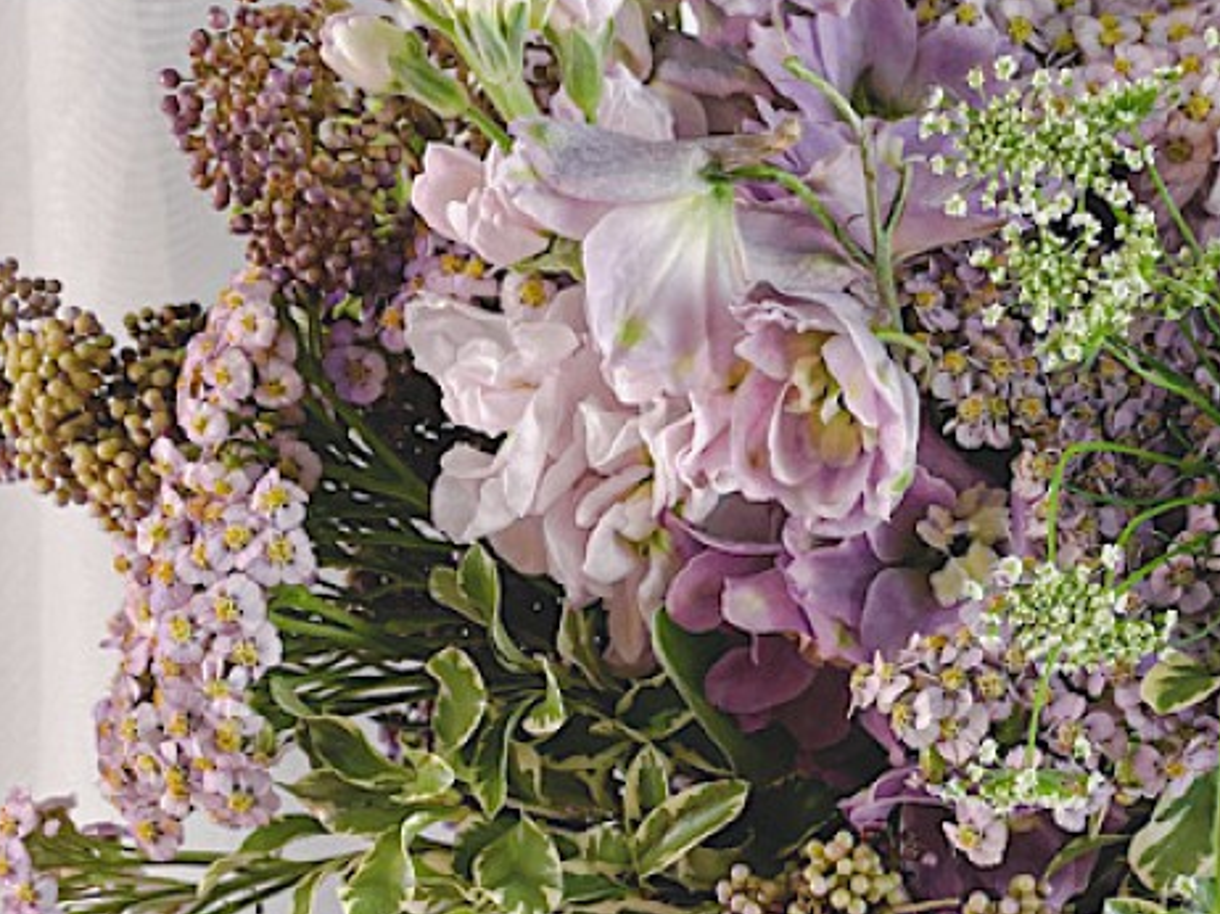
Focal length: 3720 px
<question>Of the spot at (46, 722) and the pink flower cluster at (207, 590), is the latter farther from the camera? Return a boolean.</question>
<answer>False</answer>
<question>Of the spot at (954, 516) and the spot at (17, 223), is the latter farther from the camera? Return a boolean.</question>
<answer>True</answer>
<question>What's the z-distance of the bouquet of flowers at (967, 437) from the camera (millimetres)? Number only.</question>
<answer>623</answer>
